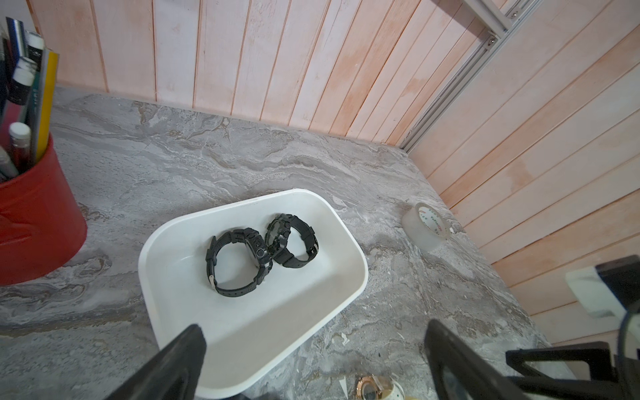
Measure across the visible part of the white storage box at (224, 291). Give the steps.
Physical size ≈ 23.9 cm
Edge pixels: (157, 343), (332, 208)
Apparent size = √((332 − 157)² + (343 − 208)²) = 221 px
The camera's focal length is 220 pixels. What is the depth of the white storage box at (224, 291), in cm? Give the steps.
Depth = focal length × physical size / apparent size = 220 × 23.9 / 221 = 23.8 cm
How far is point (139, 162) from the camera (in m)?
0.320
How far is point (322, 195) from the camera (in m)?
0.446
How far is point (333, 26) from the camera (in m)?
0.446
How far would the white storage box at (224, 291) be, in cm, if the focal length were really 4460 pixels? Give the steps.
Depth = focal length × physical size / apparent size = 4460 × 23.9 / 221 = 482.3 cm
